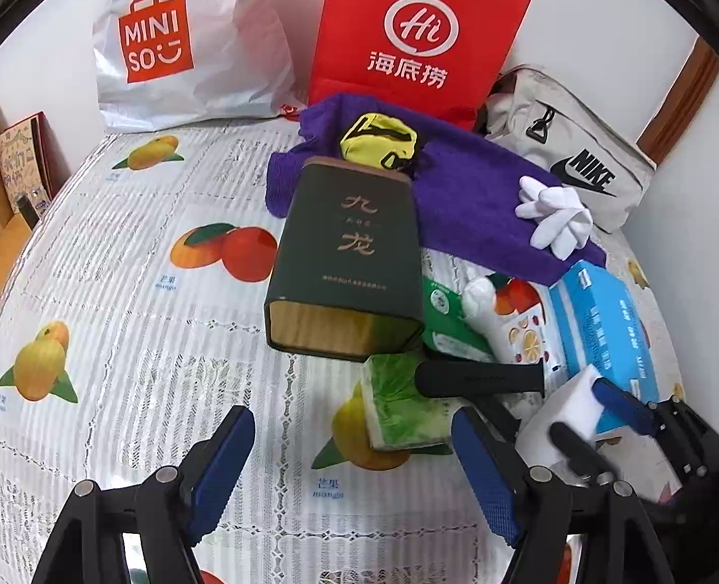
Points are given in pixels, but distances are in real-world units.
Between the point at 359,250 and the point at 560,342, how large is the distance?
0.22 meters

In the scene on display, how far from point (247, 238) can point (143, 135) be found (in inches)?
9.34

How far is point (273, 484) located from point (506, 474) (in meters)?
0.12

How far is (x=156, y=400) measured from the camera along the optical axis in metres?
0.15

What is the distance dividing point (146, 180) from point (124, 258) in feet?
0.33

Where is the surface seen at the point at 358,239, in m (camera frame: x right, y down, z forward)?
(0.000, -0.028, 0.166)

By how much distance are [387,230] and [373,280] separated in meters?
0.04

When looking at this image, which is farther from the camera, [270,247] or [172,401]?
[270,247]

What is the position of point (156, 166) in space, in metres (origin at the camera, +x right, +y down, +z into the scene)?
(-0.203, -0.135, 0.255)

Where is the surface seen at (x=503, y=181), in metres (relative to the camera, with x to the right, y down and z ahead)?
(0.192, -0.153, 0.375)

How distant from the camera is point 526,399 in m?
0.21

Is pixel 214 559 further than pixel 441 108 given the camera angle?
No

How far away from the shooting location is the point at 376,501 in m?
0.15

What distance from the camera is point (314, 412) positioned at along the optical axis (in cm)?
17.1

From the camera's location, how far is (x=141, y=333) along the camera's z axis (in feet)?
0.55

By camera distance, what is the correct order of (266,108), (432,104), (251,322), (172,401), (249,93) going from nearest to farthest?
1. (172,401)
2. (251,322)
3. (249,93)
4. (266,108)
5. (432,104)

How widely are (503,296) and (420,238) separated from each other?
9.0 cm

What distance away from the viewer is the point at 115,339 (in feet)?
0.53

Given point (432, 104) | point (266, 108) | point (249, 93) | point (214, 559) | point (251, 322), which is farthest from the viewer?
point (432, 104)

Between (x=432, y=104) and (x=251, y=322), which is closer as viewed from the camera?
(x=251, y=322)

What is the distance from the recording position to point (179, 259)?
0.672 ft

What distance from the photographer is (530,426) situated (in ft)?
0.56

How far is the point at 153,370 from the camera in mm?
158
